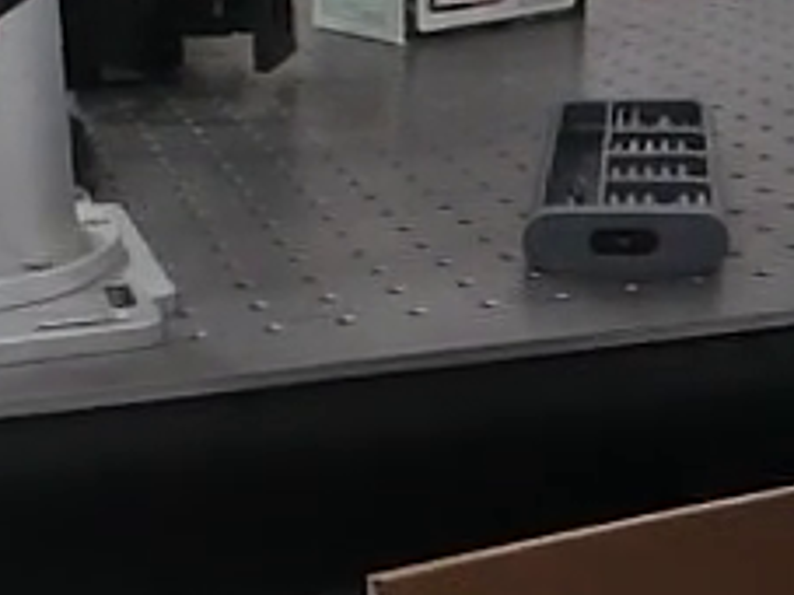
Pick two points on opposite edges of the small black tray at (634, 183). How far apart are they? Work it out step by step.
Real size ~ 5.9 cm
Opposite edges: (543, 192), (715, 192)
Size in the image = 715 - 543 = 172 px
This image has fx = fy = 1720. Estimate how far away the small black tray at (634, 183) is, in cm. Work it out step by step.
Distance from the camera = focal length * real size / size in the image = 1720 * 5.9 / 172 = 59.0 cm
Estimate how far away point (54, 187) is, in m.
0.575
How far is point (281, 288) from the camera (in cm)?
59.4
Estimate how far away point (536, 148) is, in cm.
75.5
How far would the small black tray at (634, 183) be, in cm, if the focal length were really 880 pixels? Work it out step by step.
Distance from the camera = focal length * real size / size in the image = 880 * 5.9 / 172 = 30.2 cm
